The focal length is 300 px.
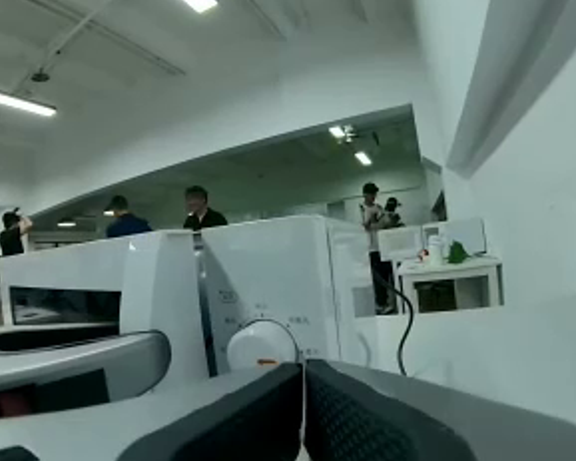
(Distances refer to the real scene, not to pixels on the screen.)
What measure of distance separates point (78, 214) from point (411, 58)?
20.253ft

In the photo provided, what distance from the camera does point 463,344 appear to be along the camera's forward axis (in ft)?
1.788

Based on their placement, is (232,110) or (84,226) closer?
(232,110)

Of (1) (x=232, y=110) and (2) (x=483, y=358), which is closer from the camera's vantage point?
(2) (x=483, y=358)

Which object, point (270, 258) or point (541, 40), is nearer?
point (270, 258)

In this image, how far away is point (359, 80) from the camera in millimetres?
2514

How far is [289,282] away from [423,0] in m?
1.906

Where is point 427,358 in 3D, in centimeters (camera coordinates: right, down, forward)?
(26.1, 24.6, 51.7)

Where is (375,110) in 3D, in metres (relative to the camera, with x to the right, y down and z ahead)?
(0.768, -1.058, 2.471)

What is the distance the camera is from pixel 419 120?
2312 millimetres

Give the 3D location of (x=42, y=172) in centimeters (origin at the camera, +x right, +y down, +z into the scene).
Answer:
(-482.8, -106.8, 503.1)

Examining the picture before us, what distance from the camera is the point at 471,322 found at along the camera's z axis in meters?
0.651

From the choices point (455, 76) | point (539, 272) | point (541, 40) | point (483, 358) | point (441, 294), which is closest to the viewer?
point (483, 358)

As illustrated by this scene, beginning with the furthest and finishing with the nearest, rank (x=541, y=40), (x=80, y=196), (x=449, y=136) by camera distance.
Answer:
1. (x=80, y=196)
2. (x=449, y=136)
3. (x=541, y=40)

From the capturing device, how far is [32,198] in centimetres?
528.3

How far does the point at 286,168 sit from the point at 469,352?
15.034 feet

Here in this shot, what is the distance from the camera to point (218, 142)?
321.0 centimetres

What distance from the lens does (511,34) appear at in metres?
0.593

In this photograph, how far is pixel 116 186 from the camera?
4075 mm

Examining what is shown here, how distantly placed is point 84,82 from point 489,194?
472.5 cm

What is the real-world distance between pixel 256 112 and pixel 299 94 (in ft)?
1.666

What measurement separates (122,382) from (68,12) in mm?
3453

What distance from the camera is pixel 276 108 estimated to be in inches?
113.90
